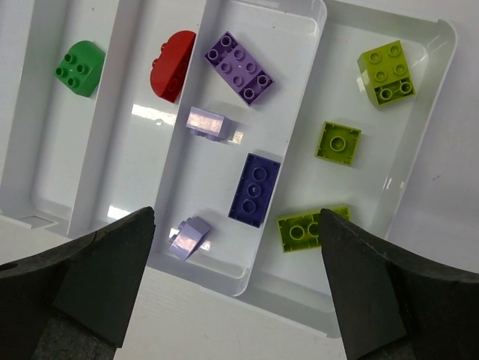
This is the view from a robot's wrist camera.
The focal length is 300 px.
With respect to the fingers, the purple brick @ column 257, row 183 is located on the right.
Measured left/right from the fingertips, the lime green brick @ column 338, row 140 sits 3.4 inches to the right.
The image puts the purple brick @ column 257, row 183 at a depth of 10.9 inches.
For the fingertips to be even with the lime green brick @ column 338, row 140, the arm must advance 4.3 inches.
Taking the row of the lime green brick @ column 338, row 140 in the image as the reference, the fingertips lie below it.
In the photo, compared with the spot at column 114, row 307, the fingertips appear higher.
